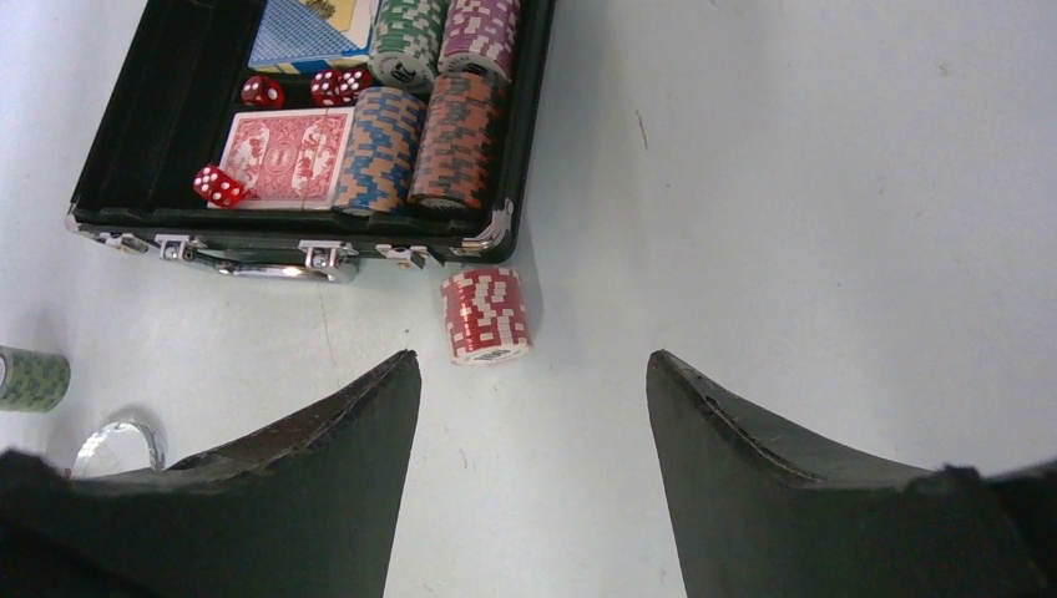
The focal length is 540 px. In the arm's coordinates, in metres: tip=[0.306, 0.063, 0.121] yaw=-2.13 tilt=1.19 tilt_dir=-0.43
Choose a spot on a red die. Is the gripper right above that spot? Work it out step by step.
Red die: pixel (262, 92)
Spot straight below the gripper: (607, 401)
Offset right in the image ≈ -0.201 m
Offset up in the image ≈ 0.193 m
Image right, in the arm's axes = (cos(yaw), sin(yaw)) = (cos(-2.13), sin(-2.13)) = (-0.531, -0.848)
Image up, in the arm's axes = (-sin(yaw), cos(yaw)) = (0.848, -0.531)
Move = offset right × image right + offset up × image up = -0.201 × (-0.531, -0.848) + 0.193 × (0.848, -0.531) = (0.270, 0.068) m
New position = tip + move = (0.306, 0.063) + (0.270, 0.068) = (0.576, 0.131) m
Length of the move = √(0.270² + 0.068²) = 0.278 m
Lined up (within 0.02 m)? 0.278 ≥ 0.02, so no
